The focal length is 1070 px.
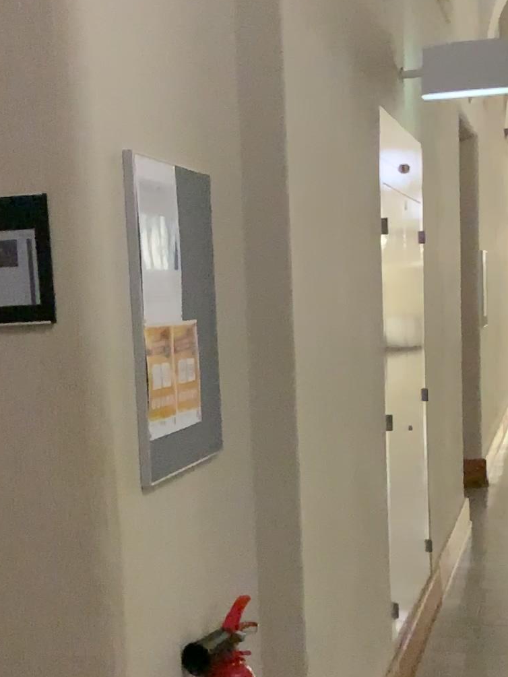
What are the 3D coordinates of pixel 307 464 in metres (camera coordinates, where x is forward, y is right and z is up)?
(2.85, 0.14, -0.33)

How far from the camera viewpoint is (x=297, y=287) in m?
2.74

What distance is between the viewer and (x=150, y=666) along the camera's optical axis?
6.55 ft

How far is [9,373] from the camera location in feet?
5.79

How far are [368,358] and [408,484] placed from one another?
4.27 ft

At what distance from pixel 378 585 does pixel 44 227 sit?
2342 millimetres

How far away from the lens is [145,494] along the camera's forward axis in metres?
2.01

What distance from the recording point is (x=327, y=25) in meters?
3.23

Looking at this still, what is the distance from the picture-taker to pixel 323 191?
3.05 meters

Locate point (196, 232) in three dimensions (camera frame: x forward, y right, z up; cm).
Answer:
(225, -12, 22)

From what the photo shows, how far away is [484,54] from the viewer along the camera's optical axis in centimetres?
445

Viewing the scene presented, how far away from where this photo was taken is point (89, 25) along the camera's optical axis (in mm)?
1813

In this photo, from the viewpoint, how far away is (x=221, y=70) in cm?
246

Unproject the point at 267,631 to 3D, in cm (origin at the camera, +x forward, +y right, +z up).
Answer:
(255, 3, -71)

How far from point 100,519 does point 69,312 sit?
0.35 m
